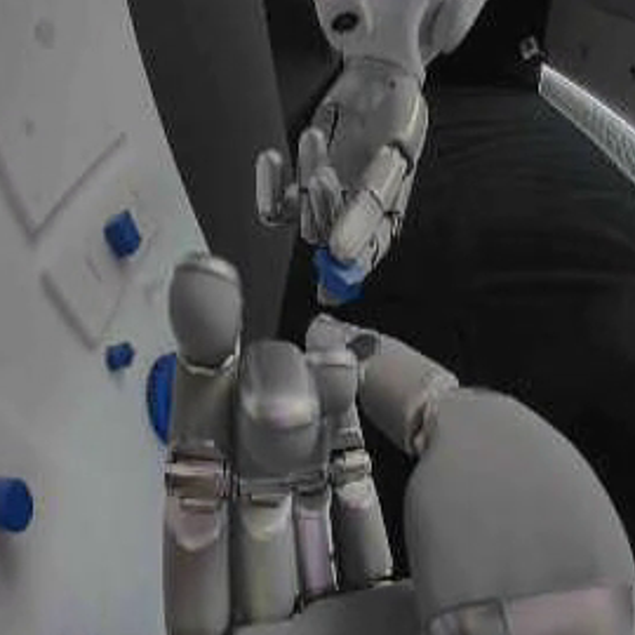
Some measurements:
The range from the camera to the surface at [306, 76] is 109.4 cm.
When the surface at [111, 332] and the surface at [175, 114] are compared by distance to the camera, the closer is the surface at [111, 332].
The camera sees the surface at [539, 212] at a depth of 114.1 cm.
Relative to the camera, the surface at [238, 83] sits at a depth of 41.3 cm.
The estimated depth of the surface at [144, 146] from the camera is 23.7 cm.
